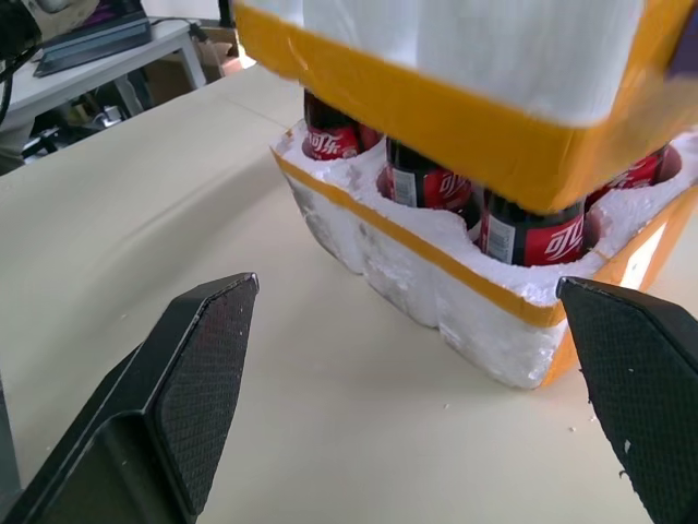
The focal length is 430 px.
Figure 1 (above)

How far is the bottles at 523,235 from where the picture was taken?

203 mm.

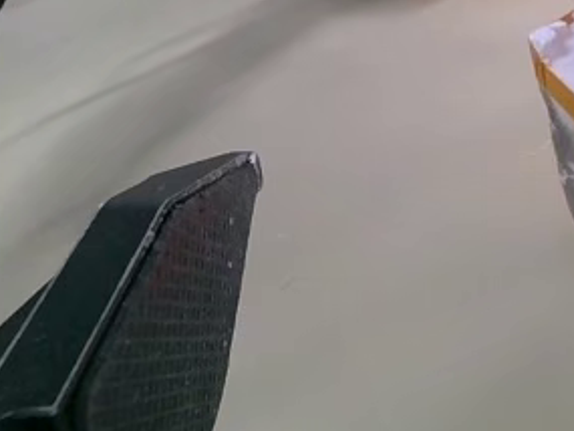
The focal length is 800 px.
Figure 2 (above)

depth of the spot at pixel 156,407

73 mm.

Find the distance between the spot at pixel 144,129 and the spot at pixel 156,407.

451 mm.

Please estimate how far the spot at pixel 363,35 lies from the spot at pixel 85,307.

481 mm.

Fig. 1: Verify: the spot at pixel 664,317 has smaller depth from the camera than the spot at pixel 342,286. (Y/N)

Y.

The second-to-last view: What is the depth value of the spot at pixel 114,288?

406 mm.

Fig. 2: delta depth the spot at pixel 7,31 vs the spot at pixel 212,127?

170 mm.

